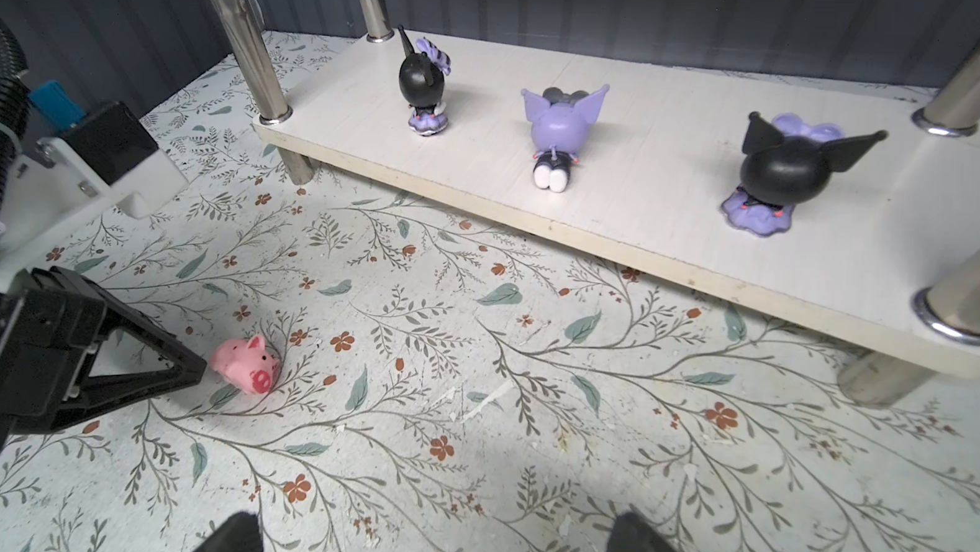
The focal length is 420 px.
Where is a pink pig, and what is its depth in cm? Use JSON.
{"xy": [243, 363], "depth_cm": 26.8}
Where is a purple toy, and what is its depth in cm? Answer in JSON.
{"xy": [562, 114], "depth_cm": 26.0}
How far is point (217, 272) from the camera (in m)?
0.36
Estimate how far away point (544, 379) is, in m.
0.27
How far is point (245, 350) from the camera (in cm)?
27.2
